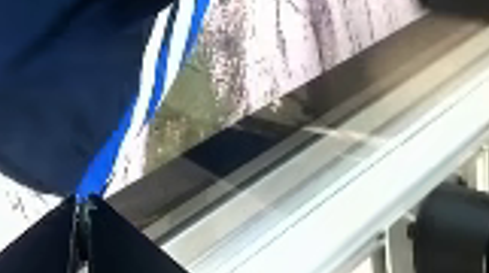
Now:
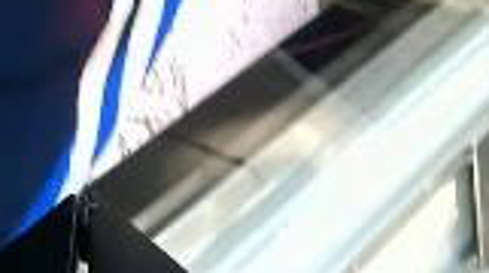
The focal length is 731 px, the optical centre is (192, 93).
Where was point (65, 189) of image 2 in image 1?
[109, 185]
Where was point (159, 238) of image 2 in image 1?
[167, 240]
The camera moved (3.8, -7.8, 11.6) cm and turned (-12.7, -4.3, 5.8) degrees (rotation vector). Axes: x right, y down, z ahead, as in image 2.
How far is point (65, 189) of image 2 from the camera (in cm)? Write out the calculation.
Same point in image 1: (109, 185)
Lens distortion: small
Corrected for the turn = (109, 185) rotated by (12.7, 4.3, -5.8) degrees = (166, 27)
Disparity in y = 27 − 189 = -162 px
Pixels from centre = 27 − 93 = -66 px
Depth = (focal length × move down − pixels from centre × move ahead) ÷ disparity = (731 × (-7.8) − (-66) × 11.6) ÷ (-162) = (-5701.8 − (-765.6)) ÷ (-162) = -4936.2 ÷ (-162) = 30.5 cm
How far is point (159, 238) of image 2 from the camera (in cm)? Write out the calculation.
Same point in image 1: (167, 240)
Lens distortion: small
Corrected for the turn = (167, 240) rotated by (12.7, 4.3, -5.8) degrees = (229, 75)
Disparity in y = 75 − 238 = -163 px
Pixels from centre = 75 − 93 = -18 px
Depth = (focal length × move down − pixels from centre × move ahead) ÷ disparity = (731 × (-7.8) − (-18) × 11.6) ÷ (-163) = (-5701.8 − (-208.8)) ÷ (-163) = -5493 ÷ (-163) = 33.7 cm
